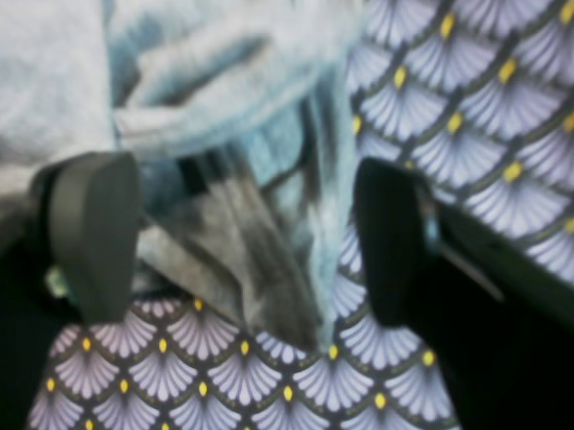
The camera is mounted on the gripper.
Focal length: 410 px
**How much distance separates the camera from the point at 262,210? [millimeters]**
178 millimeters

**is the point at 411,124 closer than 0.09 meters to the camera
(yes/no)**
No

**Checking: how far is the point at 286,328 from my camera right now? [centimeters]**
17.9 centimeters

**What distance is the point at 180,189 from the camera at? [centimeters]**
18.1 centimeters

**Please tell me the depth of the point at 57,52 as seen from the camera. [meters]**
0.158 meters

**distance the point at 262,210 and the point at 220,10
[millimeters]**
87 millimeters

